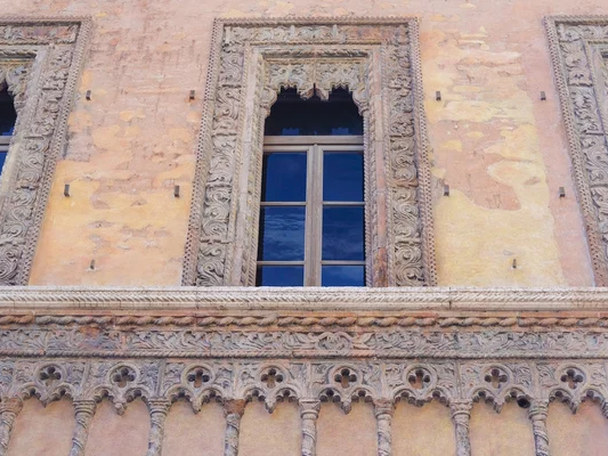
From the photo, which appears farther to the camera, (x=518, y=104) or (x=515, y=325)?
(x=518, y=104)

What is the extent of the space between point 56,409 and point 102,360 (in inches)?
13.2

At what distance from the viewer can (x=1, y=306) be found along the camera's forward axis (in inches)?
204

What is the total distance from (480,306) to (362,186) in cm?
149

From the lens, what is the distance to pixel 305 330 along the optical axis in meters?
5.09

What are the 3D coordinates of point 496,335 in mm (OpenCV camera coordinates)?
(1017, 569, 5042)

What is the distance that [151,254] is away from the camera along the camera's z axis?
5.73m

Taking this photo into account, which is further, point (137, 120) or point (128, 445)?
point (137, 120)

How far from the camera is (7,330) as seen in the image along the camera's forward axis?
5169 mm

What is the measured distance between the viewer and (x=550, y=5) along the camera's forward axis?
274 inches

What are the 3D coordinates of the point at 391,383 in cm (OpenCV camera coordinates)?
(45, 80, 490)

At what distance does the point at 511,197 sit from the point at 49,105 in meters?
3.11

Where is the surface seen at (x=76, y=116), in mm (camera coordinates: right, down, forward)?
(-1517, -743, 6422)

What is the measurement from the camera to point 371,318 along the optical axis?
5.07m

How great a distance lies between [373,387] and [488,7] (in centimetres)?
334

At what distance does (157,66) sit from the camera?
6662 mm

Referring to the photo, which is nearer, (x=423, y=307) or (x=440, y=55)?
(x=423, y=307)

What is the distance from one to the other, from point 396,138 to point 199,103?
4.44ft

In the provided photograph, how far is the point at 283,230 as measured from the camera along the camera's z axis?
19.8ft

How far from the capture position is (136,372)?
4992 millimetres

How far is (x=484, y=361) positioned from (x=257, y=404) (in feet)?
3.92
